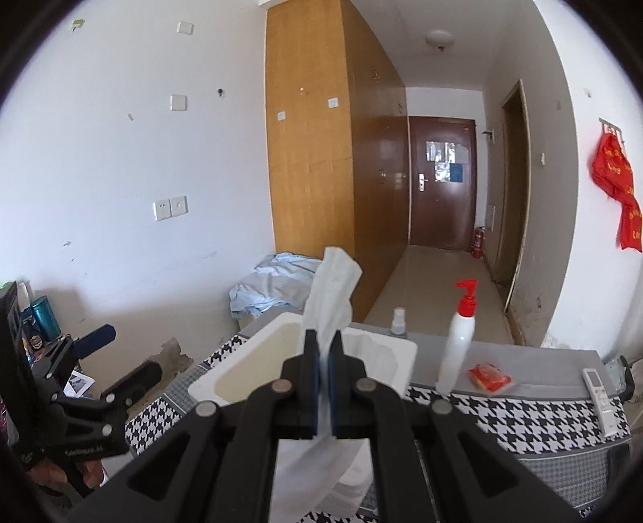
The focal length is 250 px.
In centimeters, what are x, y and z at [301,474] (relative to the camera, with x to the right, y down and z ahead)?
(-0.9, 8.7, 8.1)

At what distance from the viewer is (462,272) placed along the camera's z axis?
2618 mm

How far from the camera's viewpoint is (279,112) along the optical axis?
4.331ft

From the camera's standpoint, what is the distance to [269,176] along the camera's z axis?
1535mm

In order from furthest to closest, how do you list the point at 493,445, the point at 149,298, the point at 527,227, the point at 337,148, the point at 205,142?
the point at 527,227
the point at 337,148
the point at 205,142
the point at 149,298
the point at 493,445

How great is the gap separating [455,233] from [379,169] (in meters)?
2.210

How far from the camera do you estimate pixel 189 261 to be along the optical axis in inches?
43.55

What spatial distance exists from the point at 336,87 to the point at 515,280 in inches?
78.24

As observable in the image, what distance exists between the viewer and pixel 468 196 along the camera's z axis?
303.5 cm

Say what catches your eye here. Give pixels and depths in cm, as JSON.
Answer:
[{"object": "held tissue", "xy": [336, 290], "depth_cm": 11.8}]

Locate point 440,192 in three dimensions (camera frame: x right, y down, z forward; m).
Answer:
(1.752, -1.211, 3.221)

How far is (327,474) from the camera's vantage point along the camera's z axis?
0.273 feet

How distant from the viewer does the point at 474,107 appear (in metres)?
2.457

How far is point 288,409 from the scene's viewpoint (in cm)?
6.9

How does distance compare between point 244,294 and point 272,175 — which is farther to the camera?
point 272,175

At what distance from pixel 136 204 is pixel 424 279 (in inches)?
101.78

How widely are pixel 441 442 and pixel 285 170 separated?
160.6 cm

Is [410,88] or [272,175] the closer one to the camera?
[272,175]
